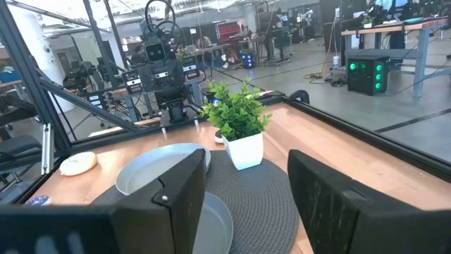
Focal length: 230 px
Distance from the end of the fingers to the plant at (237, 111), please. Give it in millimeters.
=> 288 mm.
